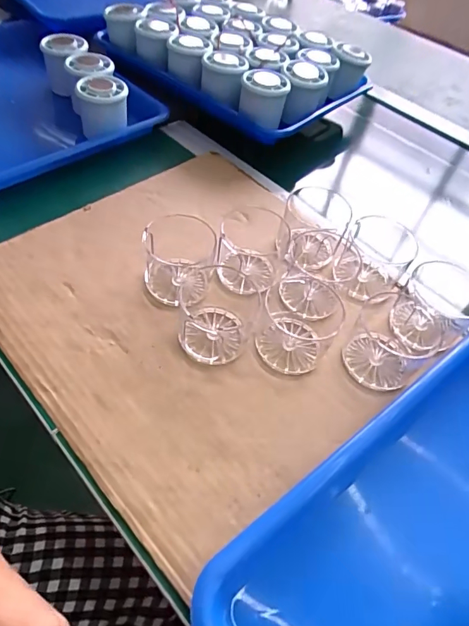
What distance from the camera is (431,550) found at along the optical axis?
281mm

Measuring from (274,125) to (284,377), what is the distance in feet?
1.074

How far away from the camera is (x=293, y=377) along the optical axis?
348 mm

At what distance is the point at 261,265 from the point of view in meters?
0.415

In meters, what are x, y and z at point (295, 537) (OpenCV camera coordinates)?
(0.035, 0.129, 0.258)

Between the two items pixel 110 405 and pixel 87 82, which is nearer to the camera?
pixel 110 405

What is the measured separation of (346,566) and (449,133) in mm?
638

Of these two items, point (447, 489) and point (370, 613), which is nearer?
point (370, 613)

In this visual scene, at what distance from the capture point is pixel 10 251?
38.4cm

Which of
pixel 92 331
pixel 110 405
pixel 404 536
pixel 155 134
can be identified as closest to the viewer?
pixel 404 536

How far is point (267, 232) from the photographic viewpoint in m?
0.448

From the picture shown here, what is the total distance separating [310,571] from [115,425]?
0.152 meters

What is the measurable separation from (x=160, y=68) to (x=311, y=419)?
0.483 m

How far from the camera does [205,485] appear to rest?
0.290 meters

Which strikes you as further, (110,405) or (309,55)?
(309,55)

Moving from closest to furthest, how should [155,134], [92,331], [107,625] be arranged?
[92,331], [107,625], [155,134]

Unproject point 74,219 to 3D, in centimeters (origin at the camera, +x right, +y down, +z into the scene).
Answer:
(-15.7, -9.2, 42.0)

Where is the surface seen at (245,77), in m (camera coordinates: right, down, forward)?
(0.012, -0.271, 0.495)

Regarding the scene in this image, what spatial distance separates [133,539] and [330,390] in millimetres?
175

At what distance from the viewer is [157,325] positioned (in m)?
0.361

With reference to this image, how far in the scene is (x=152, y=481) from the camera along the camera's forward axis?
11.25 inches

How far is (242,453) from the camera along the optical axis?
1.005 feet

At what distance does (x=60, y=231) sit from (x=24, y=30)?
1.237ft
